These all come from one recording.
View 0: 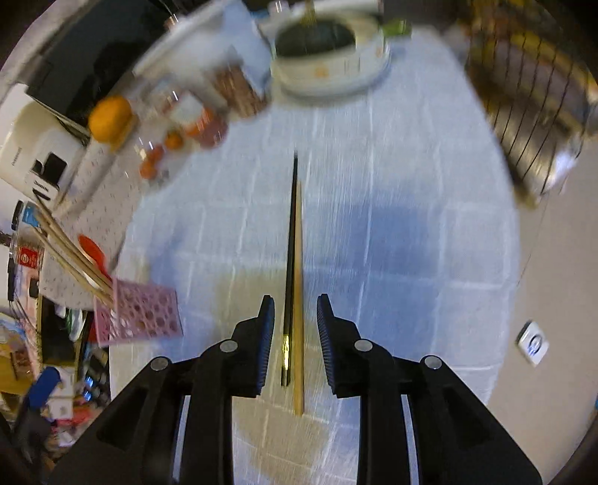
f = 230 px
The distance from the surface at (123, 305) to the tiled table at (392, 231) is 283 mm.
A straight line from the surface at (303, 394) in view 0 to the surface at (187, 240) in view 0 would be 241 mm long.
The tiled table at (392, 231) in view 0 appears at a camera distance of 193 mm.
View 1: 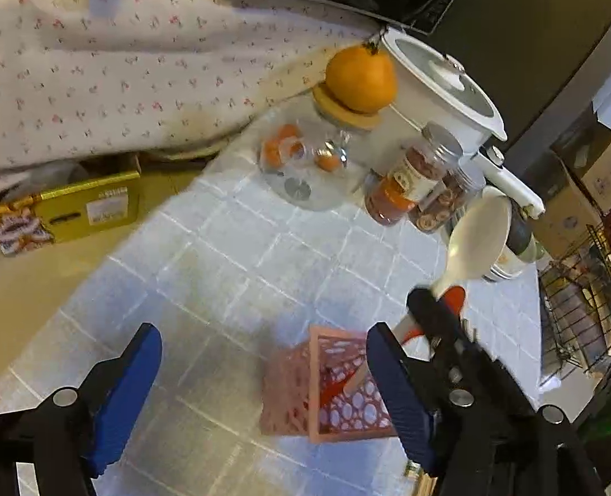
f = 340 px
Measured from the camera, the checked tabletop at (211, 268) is 324 mm away.
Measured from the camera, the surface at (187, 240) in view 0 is 294 mm away.
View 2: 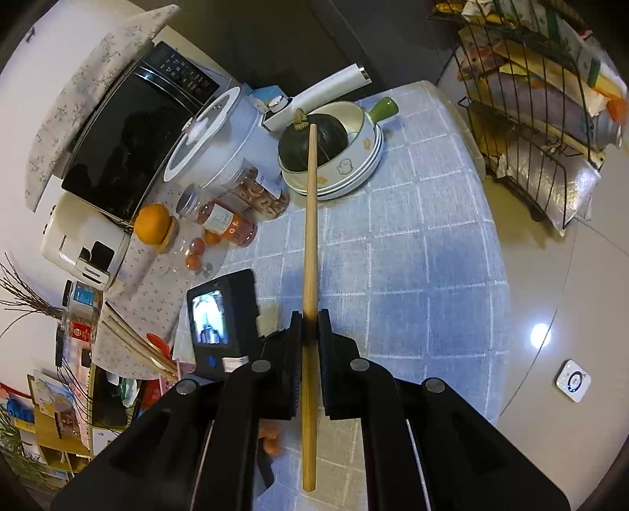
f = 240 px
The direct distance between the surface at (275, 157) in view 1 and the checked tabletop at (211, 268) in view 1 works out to 174 mm.
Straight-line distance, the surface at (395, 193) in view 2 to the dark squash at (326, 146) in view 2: 109 mm.
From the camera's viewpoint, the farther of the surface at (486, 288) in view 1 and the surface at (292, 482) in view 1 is the surface at (486, 288) in view 1.
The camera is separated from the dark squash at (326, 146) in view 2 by 284 mm.
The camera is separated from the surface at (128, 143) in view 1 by 458 mm.
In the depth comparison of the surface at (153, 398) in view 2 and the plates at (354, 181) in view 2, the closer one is the plates at (354, 181) in view 2.
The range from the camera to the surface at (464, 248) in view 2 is 224 mm.
